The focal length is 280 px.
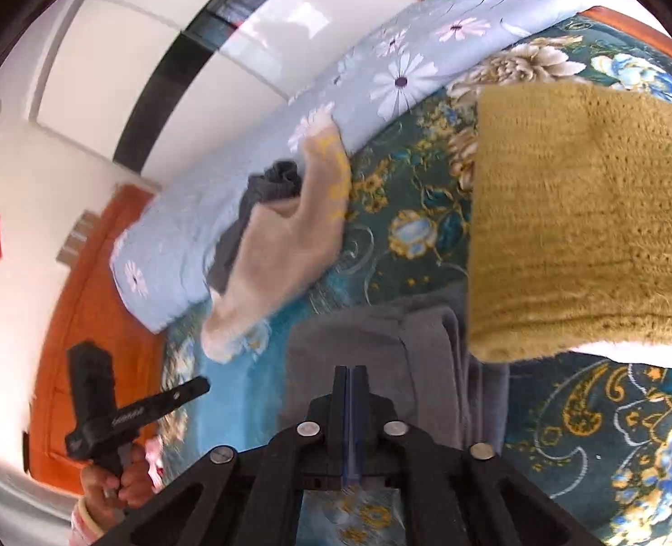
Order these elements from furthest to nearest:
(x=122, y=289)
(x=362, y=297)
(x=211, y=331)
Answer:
(x=122, y=289)
(x=211, y=331)
(x=362, y=297)

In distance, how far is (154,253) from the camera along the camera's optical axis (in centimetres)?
88.3

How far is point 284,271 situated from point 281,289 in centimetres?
2.9

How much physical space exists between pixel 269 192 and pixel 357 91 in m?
0.31

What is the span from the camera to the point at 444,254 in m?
0.30

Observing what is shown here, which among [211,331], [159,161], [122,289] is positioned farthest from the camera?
[159,161]

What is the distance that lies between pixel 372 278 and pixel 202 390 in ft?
0.82

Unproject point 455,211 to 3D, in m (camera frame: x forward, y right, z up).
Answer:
(0.312, 0.144, 0.076)

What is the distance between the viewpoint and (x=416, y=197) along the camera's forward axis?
1.217ft

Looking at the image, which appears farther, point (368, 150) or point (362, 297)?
point (368, 150)

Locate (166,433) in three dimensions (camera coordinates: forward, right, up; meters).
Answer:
(0.739, -0.611, -0.554)

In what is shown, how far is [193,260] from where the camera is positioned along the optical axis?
32.73 inches

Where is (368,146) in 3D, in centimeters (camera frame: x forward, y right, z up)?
(51.7, 6.4, 25.3)

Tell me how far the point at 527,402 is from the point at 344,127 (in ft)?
1.88

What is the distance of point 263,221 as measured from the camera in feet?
1.55

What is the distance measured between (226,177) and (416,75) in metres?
0.82

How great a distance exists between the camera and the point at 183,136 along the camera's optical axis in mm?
1422

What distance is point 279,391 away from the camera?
1.461 ft

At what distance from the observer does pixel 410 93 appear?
45.2 cm

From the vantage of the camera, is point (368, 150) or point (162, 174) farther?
point (162, 174)

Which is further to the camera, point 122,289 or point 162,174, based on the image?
point 162,174

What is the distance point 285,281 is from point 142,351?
1013mm

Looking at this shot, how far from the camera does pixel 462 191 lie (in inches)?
12.42
